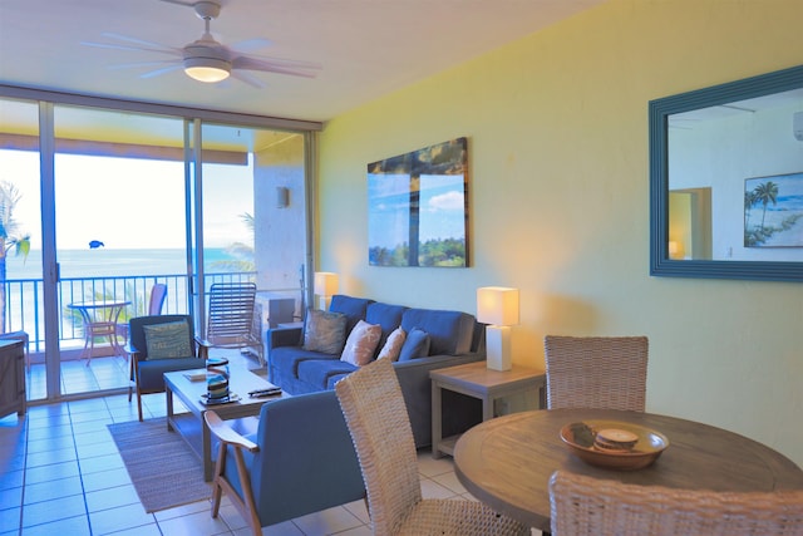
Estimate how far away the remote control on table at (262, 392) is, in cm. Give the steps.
Edge pixels: (248, 395), (281, 389)
Actual size ≈ 20.9 cm
Size in the image = √((281 − 248)² + (395 − 389)²) = 34 px
Focal length ≈ 560 px
Depth = focal length × actual size ÷ size in the image = 560 × 20.9 ÷ 34 = 344.2 cm
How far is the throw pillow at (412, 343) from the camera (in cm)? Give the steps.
Edge pixels: (414, 328), (414, 359)
Actual size ≈ 21.4 cm
Size in the image = 359 − 328 = 31 px
Depth = focal length × actual size ÷ size in the image = 560 × 21.4 ÷ 31 = 386.6 cm
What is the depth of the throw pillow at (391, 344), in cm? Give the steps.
Edge pixels: (399, 326), (384, 358)
Actual size ≈ 25.7 cm
Size in the image = √((399 − 384)² + (358 − 326)²) = 35 px
Depth = focal length × actual size ÷ size in the image = 560 × 25.7 ÷ 35 = 411.2 cm
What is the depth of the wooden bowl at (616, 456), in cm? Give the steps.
Edge pixels: (560, 432), (669, 444)
Actual size ≈ 30.7 cm
Size in the image = √((669 − 560)² + (444 − 432)²) = 110 px
Depth = focal length × actual size ÷ size in the image = 560 × 30.7 ÷ 110 = 156.3 cm
